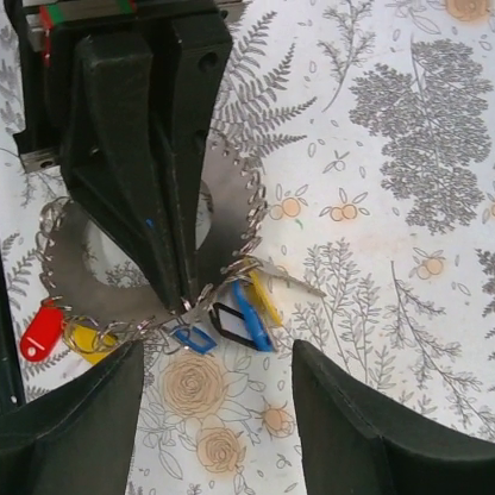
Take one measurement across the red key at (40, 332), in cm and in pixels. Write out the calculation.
True size ≈ 2.2 cm
Opposite edges: (28, 325), (56, 343)
Apparent size = √((56 − 28)² + (343 − 325)²) = 33 px
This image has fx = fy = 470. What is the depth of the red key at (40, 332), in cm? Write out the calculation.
Distance = focal length × true size ÷ apparent size = 470 × 2.2 ÷ 33 = 31.3 cm
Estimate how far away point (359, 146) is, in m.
0.301
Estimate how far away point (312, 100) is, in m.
0.309
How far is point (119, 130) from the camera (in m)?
0.165
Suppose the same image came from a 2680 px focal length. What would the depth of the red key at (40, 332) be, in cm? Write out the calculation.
Distance = focal length × true size ÷ apparent size = 2680 × 2.2 ÷ 33 = 178.7 cm
